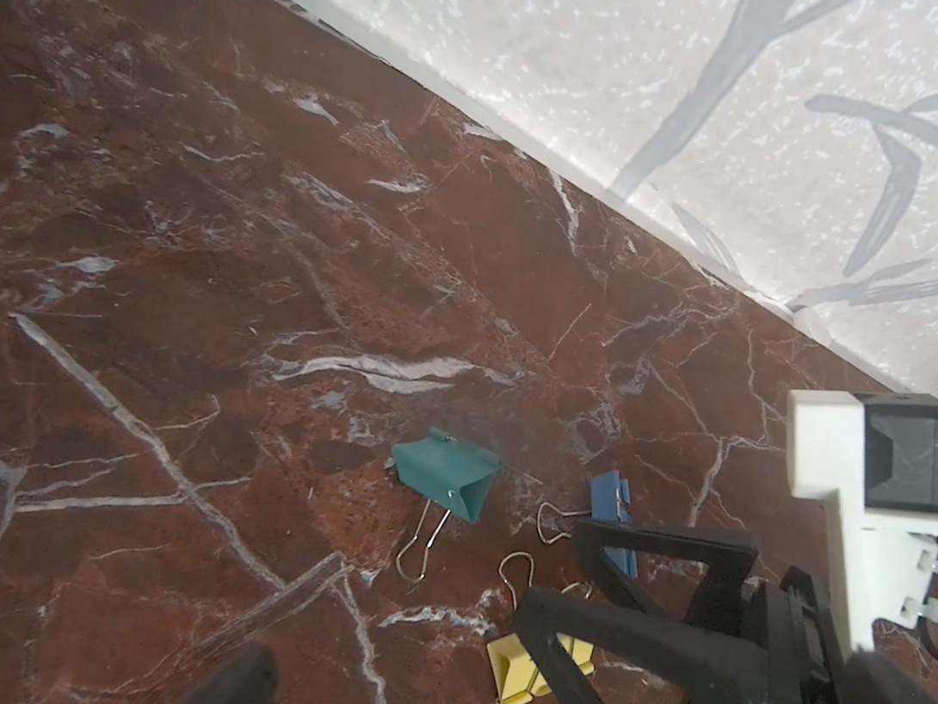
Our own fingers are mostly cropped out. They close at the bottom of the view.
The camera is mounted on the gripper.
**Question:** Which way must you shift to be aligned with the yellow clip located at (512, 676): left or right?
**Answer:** Left

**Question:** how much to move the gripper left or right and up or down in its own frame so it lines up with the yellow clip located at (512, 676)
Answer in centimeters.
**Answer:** 1.9 centimeters left / 14.8 centimeters down

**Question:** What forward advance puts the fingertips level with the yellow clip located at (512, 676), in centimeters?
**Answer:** 10.8 centimeters

